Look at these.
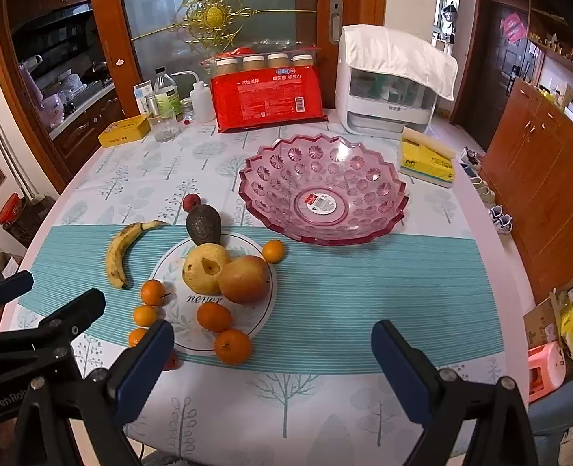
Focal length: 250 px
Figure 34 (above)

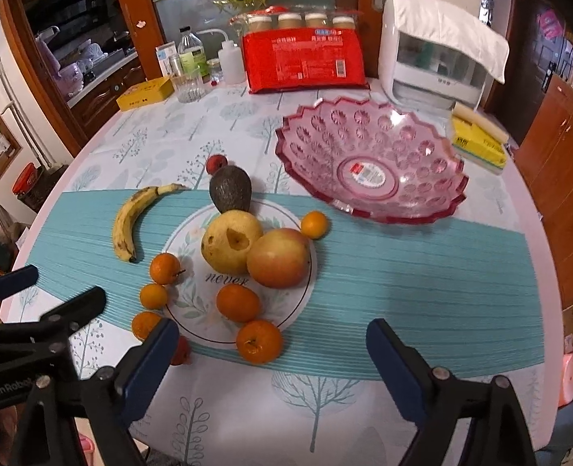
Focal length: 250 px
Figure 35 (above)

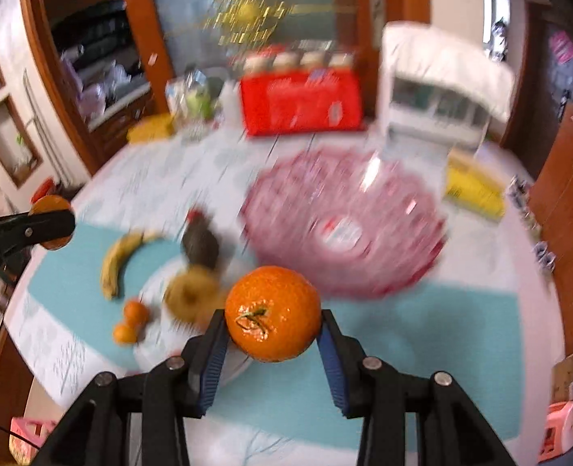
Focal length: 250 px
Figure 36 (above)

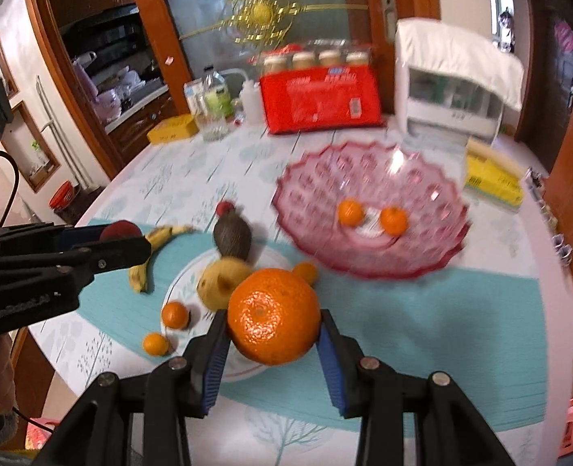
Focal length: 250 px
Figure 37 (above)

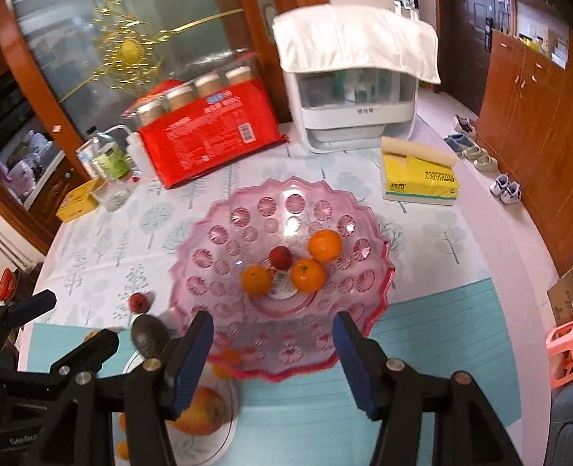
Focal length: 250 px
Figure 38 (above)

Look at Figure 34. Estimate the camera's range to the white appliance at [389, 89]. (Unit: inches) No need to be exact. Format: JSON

{"value_in": 20}

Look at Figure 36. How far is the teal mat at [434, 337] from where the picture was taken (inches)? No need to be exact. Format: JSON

{"value_in": 10}

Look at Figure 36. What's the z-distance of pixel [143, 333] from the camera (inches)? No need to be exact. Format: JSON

{"value_in": 11}

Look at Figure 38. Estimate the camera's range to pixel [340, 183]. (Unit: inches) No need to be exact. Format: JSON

{"value_in": 17}

